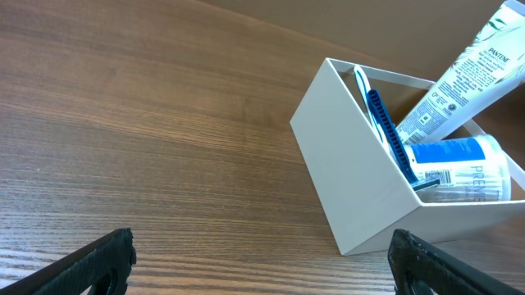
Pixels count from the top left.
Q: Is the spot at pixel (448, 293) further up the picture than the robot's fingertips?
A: no
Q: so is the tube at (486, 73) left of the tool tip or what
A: no
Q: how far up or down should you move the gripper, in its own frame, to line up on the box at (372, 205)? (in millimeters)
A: 68 mm down
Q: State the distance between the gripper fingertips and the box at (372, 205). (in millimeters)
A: about 156 mm
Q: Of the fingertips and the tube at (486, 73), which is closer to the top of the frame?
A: the tube at (486, 73)
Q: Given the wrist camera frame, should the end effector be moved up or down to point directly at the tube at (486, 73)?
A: up
